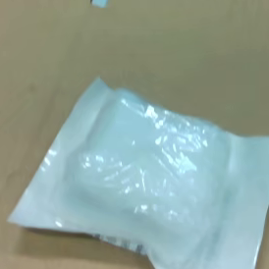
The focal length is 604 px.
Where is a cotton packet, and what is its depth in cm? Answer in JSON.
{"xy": [152, 192], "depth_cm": 20.1}
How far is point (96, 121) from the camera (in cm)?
21.6
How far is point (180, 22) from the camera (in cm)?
28.5
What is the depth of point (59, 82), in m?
0.261
